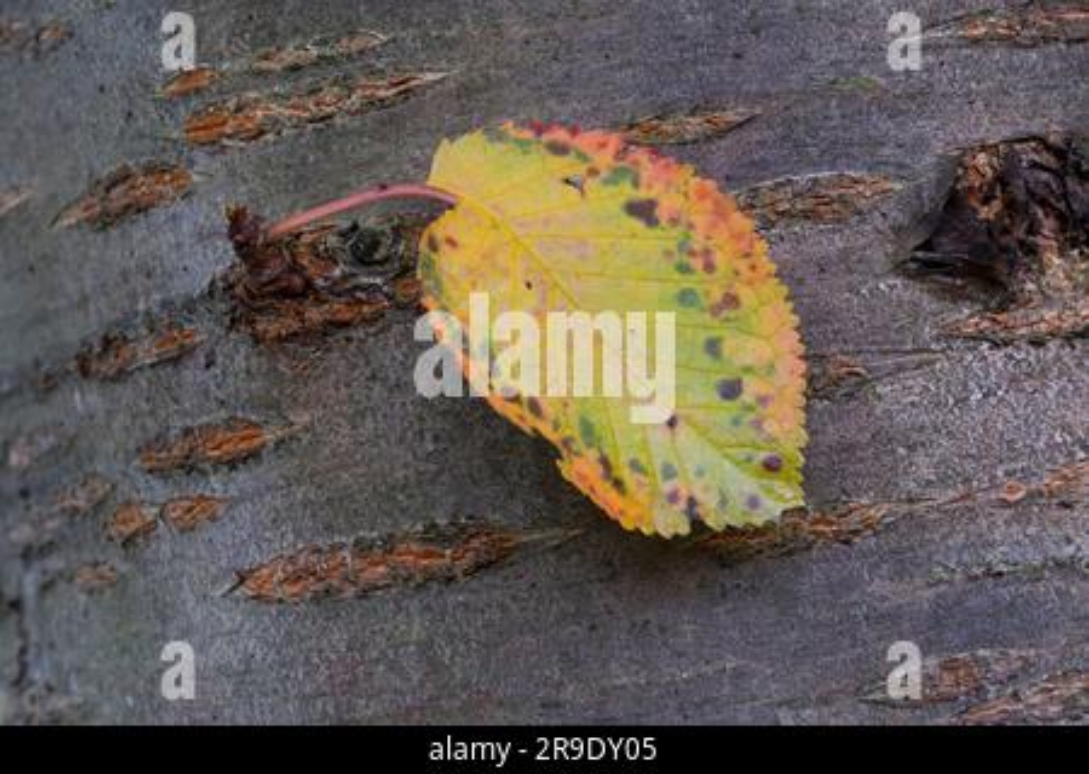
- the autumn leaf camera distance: 0.248 m.
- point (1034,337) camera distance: 0.253 m.
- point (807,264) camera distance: 0.254 m.
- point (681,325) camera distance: 0.247 m.
